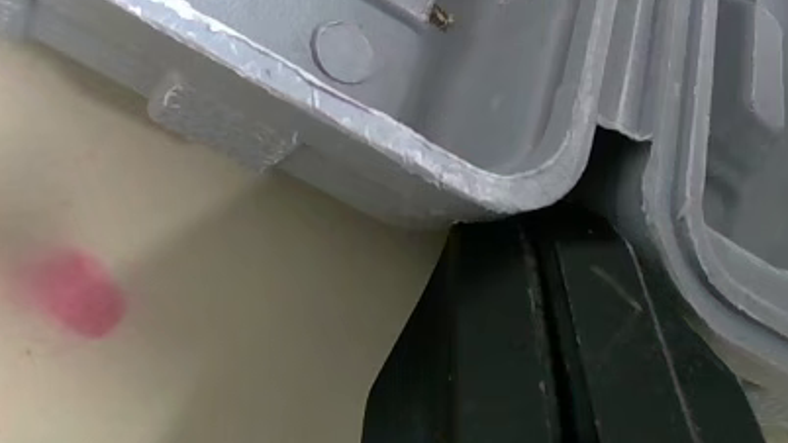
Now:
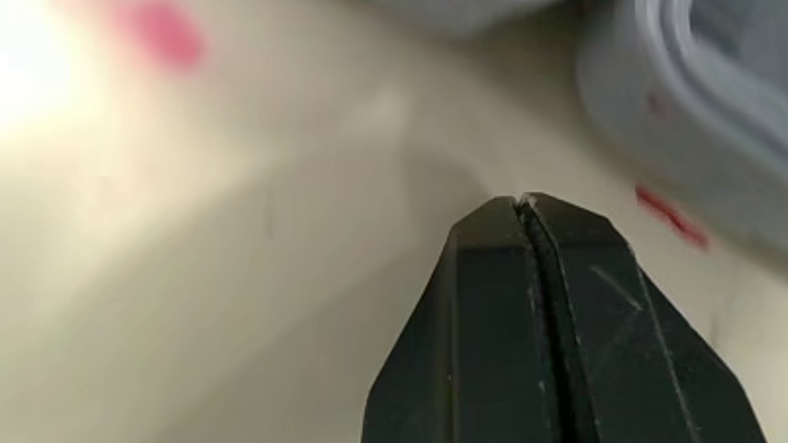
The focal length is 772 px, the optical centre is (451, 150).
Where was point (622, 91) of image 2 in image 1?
hidden
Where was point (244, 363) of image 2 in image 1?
out of view
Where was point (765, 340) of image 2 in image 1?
out of view
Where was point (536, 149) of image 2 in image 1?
hidden
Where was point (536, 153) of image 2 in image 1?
hidden
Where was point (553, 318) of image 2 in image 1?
on the gripper
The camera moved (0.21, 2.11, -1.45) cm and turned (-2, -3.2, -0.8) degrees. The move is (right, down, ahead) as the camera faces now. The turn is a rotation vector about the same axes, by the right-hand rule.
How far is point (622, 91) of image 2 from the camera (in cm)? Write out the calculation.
Same point in image 1: hidden, so can't triangulate
Depth by eye: about 10.0 cm
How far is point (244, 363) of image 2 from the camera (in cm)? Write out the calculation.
Same point in image 1: out of view, so can't triangulate
Depth by eye: about 8.1 cm
